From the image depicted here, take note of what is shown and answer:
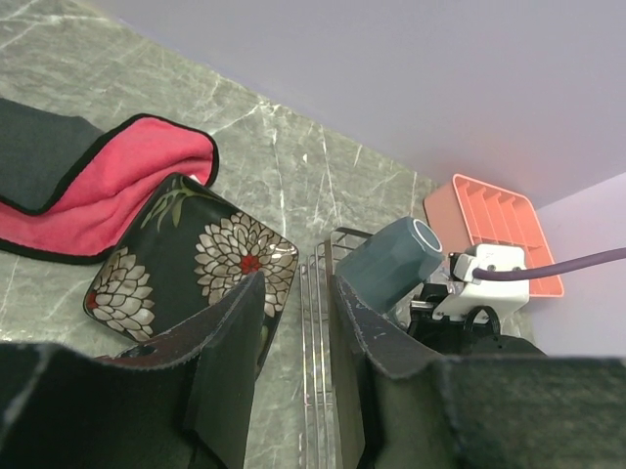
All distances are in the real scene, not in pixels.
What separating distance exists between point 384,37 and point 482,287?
0.40 metres

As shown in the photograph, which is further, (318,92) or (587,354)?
(587,354)

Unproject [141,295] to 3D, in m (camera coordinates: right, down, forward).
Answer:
(-0.174, 0.060, 0.389)

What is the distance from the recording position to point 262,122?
1.957ft

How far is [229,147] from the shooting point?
54.2 centimetres

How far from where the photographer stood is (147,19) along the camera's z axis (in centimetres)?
51.4

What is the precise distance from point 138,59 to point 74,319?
13.81 inches

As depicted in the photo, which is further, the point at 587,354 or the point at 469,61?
the point at 587,354

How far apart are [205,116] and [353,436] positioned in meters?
0.53

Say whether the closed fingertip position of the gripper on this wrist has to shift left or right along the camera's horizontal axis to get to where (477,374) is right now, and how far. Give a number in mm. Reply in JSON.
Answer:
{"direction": "right", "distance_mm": 20}

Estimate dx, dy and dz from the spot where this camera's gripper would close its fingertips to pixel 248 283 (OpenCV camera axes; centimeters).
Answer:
(-1.5, -0.2, -2.0)

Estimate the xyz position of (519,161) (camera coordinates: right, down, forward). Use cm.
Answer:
(42.4, -15.3, 77.3)

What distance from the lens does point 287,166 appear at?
59.1cm

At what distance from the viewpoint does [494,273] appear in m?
0.29

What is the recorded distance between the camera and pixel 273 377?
1.474 ft

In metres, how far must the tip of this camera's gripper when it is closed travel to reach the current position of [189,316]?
0.30

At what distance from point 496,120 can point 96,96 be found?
626mm

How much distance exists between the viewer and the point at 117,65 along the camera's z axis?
487mm

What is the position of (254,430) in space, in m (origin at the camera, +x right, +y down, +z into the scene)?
(-0.062, 0.211, 0.414)

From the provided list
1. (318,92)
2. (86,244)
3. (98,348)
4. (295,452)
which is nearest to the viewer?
(98,348)

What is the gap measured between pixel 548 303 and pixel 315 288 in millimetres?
618

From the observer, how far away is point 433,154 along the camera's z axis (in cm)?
75.7

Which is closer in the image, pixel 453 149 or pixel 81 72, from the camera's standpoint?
pixel 81 72

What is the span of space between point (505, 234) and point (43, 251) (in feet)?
2.58

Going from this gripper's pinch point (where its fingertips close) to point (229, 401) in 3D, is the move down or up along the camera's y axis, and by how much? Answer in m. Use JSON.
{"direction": "down", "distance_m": 0.024}

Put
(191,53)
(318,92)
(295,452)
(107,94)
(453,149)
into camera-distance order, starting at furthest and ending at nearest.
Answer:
(453,149) → (318,92) → (191,53) → (107,94) → (295,452)

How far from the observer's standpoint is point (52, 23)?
45.8cm
